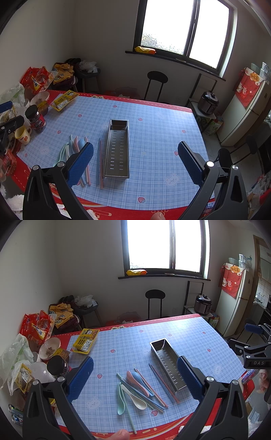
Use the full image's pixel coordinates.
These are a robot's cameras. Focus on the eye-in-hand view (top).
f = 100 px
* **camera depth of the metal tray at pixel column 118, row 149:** 0.437 m
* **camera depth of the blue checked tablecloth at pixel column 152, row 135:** 0.514 m
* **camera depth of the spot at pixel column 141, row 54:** 1.101 m
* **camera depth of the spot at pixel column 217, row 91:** 1.303 m
